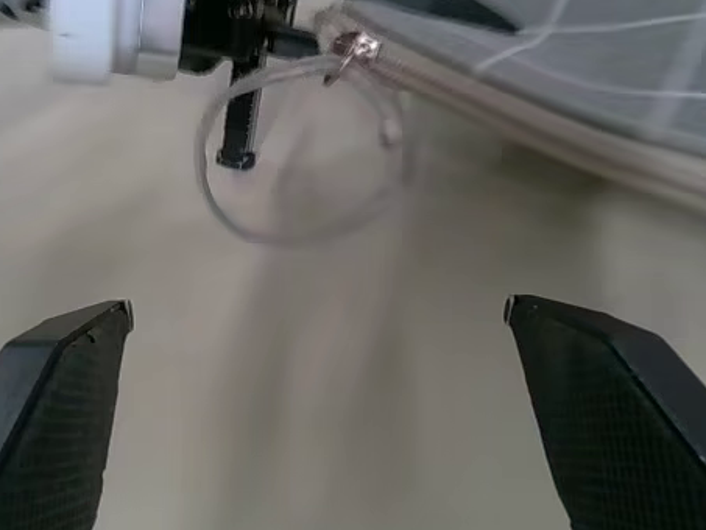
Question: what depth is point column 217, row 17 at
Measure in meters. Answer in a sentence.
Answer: Along the camera's viewing axis, point column 217, row 17 is 0.159 m out.

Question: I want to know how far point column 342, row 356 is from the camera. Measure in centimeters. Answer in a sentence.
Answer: The z-distance from the camera to point column 342, row 356 is 20.6 cm.

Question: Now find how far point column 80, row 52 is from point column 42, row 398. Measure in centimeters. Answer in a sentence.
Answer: The actual distance between point column 42, row 398 and point column 80, row 52 is close to 9.2 cm.

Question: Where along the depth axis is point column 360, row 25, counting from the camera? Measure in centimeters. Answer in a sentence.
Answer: The range from the camera to point column 360, row 25 is 17.2 cm.

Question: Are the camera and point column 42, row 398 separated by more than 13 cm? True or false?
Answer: False.

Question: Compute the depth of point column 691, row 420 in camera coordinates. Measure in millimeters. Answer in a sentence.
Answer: The camera is separated from point column 691, row 420 by 66 mm.

